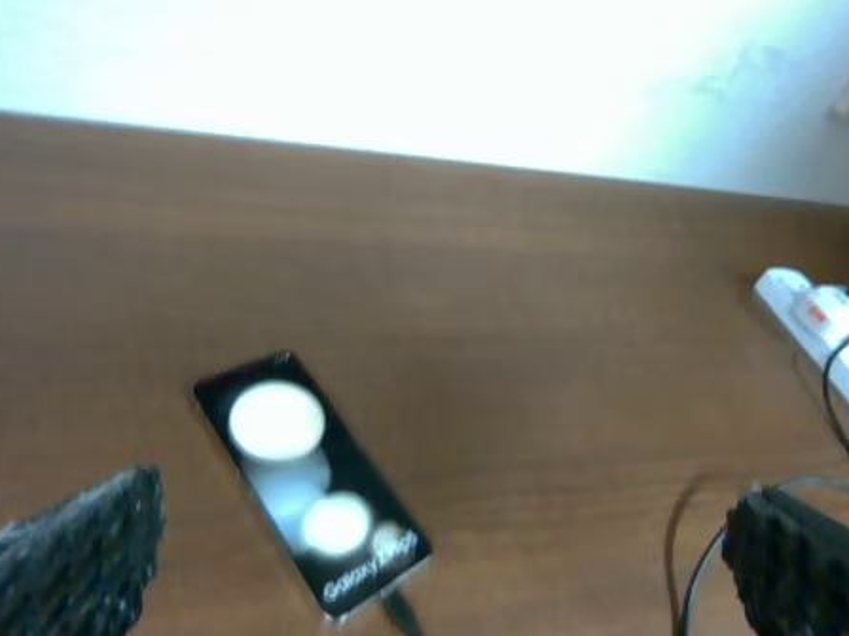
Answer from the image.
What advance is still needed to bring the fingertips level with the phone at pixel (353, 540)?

17.2 centimetres.

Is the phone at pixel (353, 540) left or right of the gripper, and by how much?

Left 5.7 centimetres.

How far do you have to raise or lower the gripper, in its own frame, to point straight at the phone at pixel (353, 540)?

Down 19.6 centimetres.

